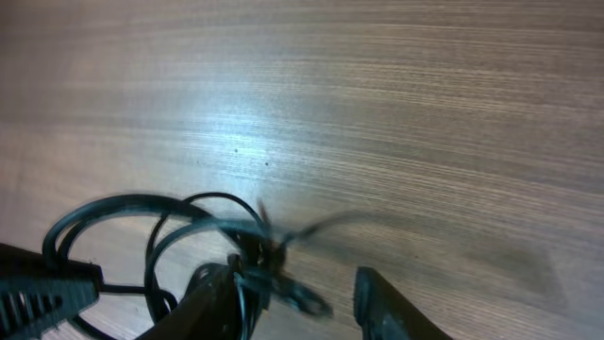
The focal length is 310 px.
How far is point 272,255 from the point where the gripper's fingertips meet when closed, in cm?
24.2

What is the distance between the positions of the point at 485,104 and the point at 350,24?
0.520 feet

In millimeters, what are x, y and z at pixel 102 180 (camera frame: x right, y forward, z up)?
(-278, 429, -16)

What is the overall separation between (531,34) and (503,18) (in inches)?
1.11

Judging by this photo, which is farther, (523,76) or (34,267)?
(523,76)

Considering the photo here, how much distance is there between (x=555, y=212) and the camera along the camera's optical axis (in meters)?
0.247

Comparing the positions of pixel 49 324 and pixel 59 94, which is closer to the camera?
pixel 49 324

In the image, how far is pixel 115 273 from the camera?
40.1 cm

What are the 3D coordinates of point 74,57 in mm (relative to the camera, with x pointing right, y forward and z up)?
(-359, 484, 179)

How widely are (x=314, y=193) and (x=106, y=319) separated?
1.081 feet

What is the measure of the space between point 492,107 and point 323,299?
0.240 m

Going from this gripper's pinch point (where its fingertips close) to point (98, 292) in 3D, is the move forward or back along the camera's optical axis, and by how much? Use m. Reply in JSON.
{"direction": "forward", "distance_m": 0.071}

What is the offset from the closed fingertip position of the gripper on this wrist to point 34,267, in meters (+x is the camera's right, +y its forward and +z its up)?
(-0.136, 0.062, -0.016)

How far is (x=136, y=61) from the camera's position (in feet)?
1.422

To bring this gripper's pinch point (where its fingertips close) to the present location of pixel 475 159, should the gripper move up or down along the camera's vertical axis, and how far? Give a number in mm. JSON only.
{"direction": "up", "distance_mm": 44}

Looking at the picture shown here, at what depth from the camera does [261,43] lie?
36.3cm

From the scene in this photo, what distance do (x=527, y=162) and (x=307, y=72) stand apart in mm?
226

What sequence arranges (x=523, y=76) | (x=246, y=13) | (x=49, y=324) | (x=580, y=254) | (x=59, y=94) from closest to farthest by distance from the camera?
(x=49, y=324) < (x=580, y=254) < (x=523, y=76) < (x=246, y=13) < (x=59, y=94)

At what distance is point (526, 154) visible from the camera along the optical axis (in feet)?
0.849

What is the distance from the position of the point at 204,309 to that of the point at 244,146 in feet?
0.979

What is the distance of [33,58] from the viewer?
521mm

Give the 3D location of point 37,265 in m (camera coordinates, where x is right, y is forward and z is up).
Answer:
(-0.136, 0.158, -0.050)

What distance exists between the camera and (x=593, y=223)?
23.8 centimetres

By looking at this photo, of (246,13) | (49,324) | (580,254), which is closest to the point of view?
(49,324)

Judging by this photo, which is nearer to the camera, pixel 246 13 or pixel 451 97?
pixel 451 97

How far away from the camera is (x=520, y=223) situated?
25.5 cm

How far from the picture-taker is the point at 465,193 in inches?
10.69
